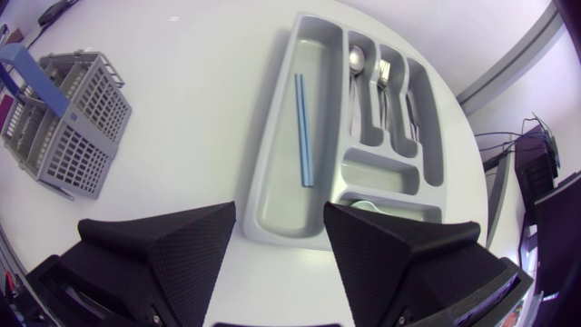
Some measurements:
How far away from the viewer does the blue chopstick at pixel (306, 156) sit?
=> 26.1 cm
